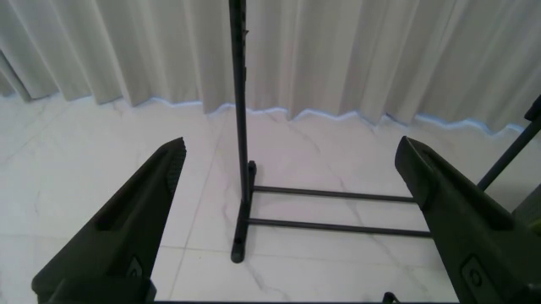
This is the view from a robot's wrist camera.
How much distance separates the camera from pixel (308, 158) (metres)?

1.155

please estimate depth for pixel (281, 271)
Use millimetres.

793

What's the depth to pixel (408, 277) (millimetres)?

796

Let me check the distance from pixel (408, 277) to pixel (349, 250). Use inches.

7.0

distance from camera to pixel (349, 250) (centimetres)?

85.3

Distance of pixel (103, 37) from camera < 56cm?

No

